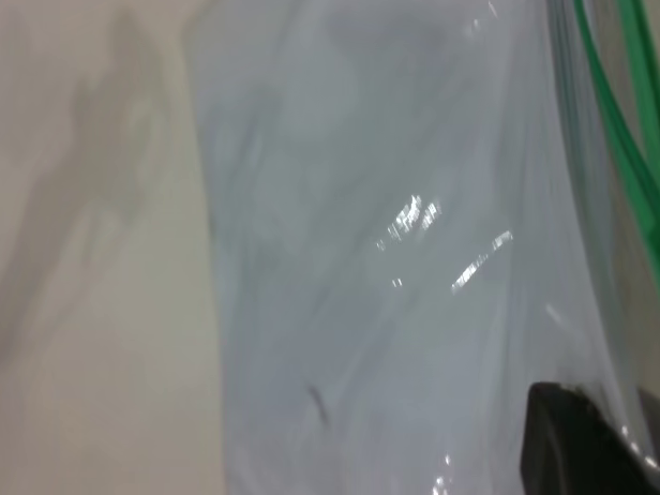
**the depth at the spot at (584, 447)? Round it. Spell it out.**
Ten centimetres

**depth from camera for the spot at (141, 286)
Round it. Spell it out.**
Thirty-six centimetres

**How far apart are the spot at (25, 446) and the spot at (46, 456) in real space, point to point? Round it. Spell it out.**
Three centimetres

